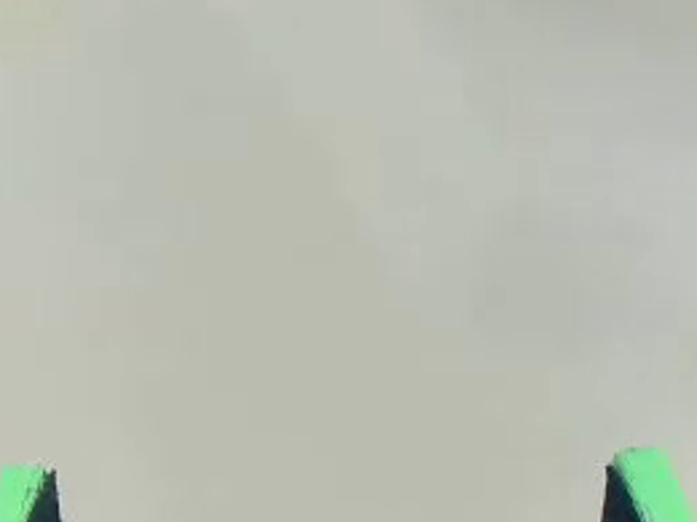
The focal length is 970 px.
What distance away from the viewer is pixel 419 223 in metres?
0.343

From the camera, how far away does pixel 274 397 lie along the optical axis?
0.306 m

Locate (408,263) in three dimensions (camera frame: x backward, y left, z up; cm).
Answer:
(-33.4, -2.1, -0.1)

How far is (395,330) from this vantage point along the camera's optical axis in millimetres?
321

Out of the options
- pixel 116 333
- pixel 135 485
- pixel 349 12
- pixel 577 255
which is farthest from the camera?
pixel 349 12

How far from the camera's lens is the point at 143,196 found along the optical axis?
0.341 m

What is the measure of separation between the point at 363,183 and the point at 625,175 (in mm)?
102

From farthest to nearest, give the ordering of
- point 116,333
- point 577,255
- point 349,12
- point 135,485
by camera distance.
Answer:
point 349,12 → point 577,255 → point 116,333 → point 135,485

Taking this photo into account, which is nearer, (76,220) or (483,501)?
(483,501)

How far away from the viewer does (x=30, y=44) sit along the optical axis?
1.226 ft

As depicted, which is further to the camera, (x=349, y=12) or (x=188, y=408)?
(x=349, y=12)

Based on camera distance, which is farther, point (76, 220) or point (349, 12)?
point (349, 12)

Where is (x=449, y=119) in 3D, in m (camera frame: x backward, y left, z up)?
(-0.369, -0.039, 0.054)

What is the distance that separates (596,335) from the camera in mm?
326

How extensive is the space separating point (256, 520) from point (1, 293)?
11.7 cm

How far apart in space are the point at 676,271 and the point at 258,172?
15.6 cm

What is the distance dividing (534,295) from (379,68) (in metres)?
0.113

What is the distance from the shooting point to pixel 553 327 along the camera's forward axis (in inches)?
12.83

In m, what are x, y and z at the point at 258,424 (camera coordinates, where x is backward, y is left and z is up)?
(-0.301, 0.028, -0.051)

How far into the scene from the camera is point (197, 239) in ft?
1.092

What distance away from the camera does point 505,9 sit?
401mm

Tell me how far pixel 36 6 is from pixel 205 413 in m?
0.196

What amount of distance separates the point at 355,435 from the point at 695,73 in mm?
218
